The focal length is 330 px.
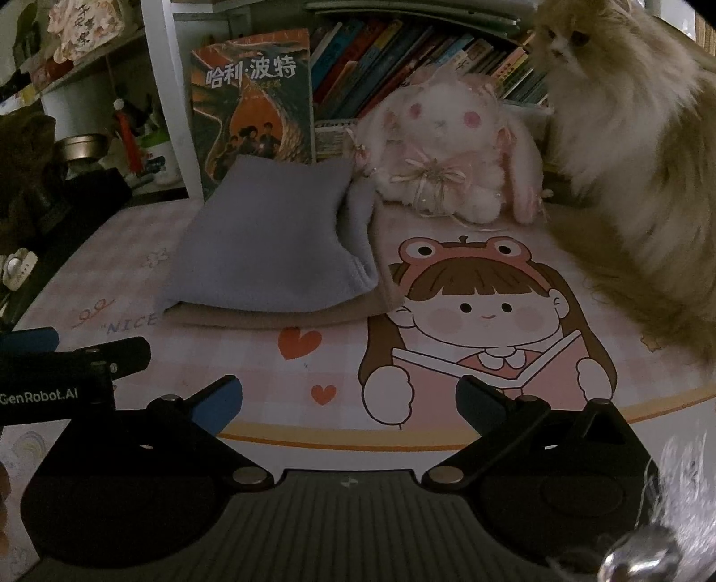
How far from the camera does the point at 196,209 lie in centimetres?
44.3

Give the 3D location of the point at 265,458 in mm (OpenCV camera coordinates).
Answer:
(-49, 100, 184)

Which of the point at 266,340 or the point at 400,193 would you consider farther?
the point at 400,193

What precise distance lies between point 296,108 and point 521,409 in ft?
1.310

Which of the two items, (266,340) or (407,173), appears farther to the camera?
(407,173)

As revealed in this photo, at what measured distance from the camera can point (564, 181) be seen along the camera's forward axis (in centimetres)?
38.0

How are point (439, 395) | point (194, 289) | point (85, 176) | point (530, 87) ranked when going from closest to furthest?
point (439, 395)
point (194, 289)
point (530, 87)
point (85, 176)

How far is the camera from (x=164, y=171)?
515 mm

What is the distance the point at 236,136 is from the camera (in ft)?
1.254

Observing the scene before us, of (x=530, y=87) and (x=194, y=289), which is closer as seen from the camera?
(x=194, y=289)

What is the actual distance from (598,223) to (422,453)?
33.0cm

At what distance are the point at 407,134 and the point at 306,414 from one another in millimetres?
302

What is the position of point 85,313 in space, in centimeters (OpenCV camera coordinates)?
(-29.8, 2.0, 29.6)

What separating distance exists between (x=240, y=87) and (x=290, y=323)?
314 mm

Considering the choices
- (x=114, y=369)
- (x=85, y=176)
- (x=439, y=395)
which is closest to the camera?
(x=114, y=369)

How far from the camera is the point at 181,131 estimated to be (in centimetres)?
40.0

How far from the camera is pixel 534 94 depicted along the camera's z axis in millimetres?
367

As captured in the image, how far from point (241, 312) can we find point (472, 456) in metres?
0.236

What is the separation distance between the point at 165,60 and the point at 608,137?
0.534 m

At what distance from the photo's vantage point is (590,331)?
0.750 feet

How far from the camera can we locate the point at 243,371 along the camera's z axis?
9.24 inches

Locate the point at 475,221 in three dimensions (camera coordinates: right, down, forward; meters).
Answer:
(0.147, -0.084, 0.349)

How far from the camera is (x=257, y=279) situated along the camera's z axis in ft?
0.797
